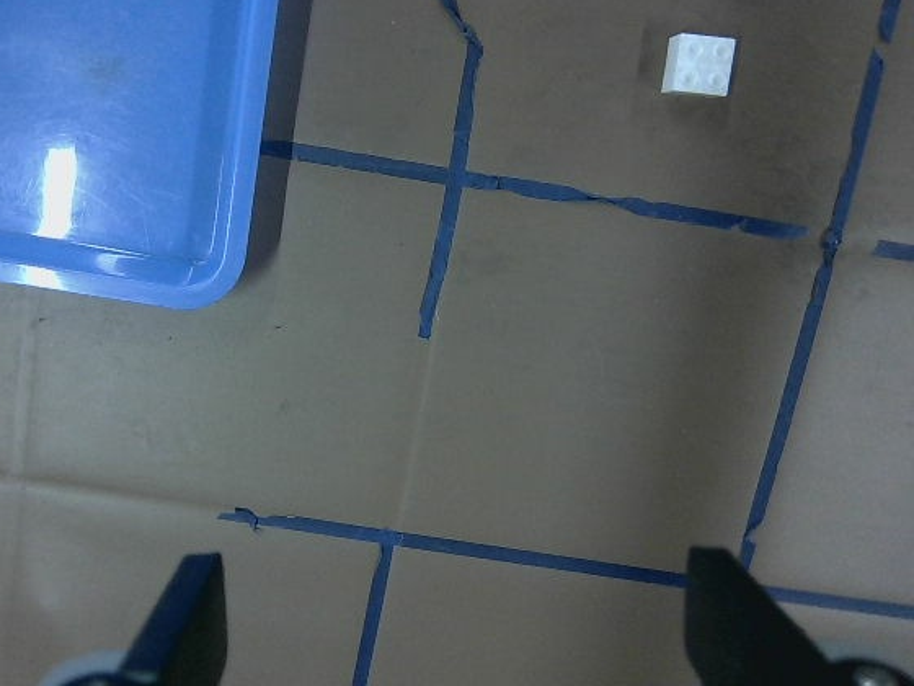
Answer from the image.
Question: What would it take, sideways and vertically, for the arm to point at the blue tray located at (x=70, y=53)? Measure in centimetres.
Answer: 20.5 cm to the left, 17.3 cm up

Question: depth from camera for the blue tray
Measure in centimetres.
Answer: 44.5 cm

